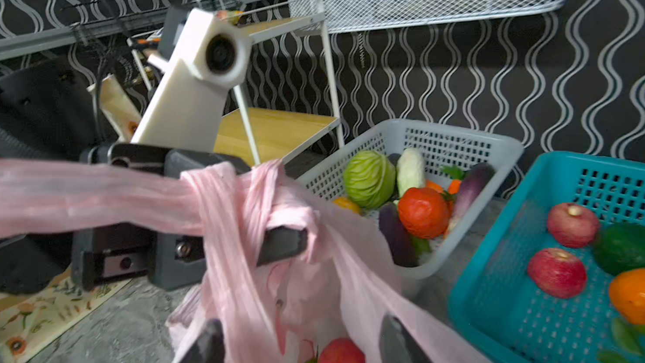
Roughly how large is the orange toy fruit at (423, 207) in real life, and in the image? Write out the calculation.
Real size ~ 7.1 cm
Edge pixels: (423, 188), (423, 238)
Size in pixels = 238 - 188 = 50 px
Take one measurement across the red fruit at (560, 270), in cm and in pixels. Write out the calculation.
Real size ~ 5.3 cm
Edge pixels: (542, 289), (575, 256)
Size in pixels = sqrt((575 - 542)**2 + (289 - 256)**2) = 47 px
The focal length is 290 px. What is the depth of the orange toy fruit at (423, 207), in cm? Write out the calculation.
Distance = focal length * real size / size in pixels = 290 * 7.1 / 50 = 41.2 cm
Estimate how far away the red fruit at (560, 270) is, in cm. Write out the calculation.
Distance = focal length * real size / size in pixels = 290 * 5.3 / 47 = 32.7 cm
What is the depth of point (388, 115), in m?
0.659
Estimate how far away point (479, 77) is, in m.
0.507
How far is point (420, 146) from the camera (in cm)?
60.9
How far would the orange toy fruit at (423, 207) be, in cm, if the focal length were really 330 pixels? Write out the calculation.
Distance = focal length * real size / size in pixels = 330 * 7.1 / 50 = 46.9 cm
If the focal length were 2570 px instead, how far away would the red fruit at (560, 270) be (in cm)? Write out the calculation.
Distance = focal length * real size / size in pixels = 2570 * 5.3 / 47 = 289.8 cm
